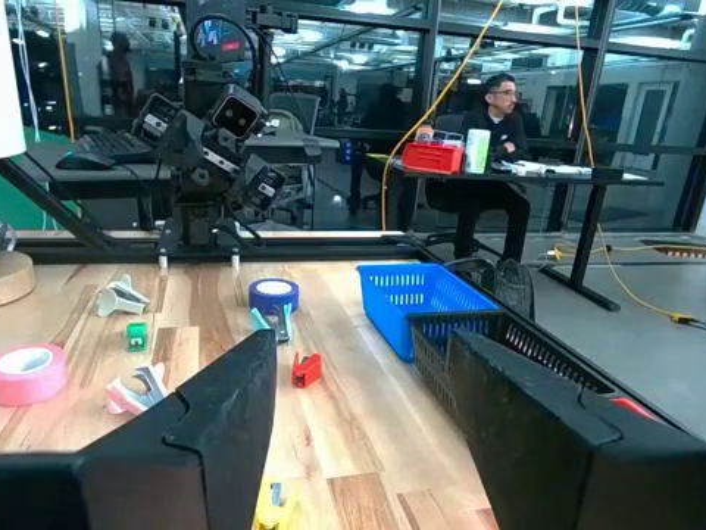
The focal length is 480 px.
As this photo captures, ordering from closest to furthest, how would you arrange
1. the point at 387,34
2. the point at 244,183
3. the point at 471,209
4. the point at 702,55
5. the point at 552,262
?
the point at 244,183, the point at 471,209, the point at 387,34, the point at 552,262, the point at 702,55

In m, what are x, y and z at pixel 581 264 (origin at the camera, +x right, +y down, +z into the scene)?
(1.571, -0.005, 3.373)

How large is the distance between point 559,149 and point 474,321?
3923 millimetres

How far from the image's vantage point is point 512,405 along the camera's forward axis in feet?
0.259

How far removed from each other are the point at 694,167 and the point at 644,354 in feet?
10.268

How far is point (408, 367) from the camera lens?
0.491 metres

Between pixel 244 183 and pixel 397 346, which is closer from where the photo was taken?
pixel 397 346

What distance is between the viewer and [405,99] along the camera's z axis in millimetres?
3634

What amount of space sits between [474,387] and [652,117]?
5.245m

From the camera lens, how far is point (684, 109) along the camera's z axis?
444.1 centimetres

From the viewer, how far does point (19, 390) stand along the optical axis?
366mm

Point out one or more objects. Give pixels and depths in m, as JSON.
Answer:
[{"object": "desk", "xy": [597, 187], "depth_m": 3.070}]

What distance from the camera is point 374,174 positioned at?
3.422 metres

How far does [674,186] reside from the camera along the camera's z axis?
4779mm

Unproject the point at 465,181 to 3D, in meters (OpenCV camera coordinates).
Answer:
(0.667, -0.496, 2.882)

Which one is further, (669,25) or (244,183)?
(669,25)

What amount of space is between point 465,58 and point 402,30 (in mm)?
565

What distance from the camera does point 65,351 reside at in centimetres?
45.3
